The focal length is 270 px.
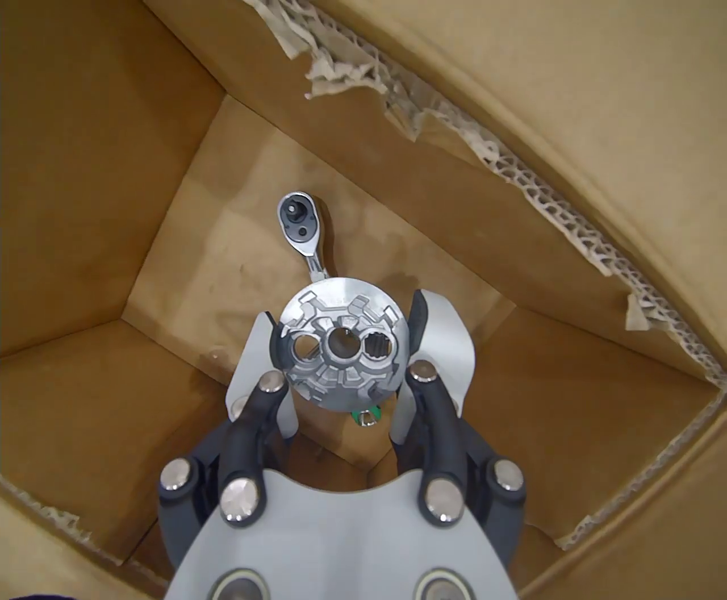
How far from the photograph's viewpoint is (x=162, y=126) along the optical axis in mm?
161

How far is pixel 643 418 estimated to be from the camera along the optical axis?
10.8 centimetres

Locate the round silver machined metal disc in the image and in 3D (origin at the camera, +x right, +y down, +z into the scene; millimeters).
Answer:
[340, 346], at (-6, 17, 111)

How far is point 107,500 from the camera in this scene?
5.60 inches

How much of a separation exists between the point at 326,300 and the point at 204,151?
0.626ft

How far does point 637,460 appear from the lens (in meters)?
0.102

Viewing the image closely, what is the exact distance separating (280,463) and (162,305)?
23.1cm

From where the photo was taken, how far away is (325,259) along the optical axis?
22.7cm

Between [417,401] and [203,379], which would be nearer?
[417,401]

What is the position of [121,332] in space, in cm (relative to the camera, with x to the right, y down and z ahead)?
(-20.9, 2.2, 24.0)

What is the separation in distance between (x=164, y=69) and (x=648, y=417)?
29.9 cm

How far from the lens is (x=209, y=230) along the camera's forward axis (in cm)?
22.4

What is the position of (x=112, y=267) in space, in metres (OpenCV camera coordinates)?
(-0.183, -0.030, 0.199)

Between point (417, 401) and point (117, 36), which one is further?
point (117, 36)

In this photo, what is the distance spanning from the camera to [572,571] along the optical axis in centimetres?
10.3

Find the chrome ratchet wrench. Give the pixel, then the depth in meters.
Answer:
[300,221], 0.197 meters

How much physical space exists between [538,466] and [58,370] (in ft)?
1.020

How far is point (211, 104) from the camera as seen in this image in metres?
0.189

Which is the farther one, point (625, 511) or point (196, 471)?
point (625, 511)
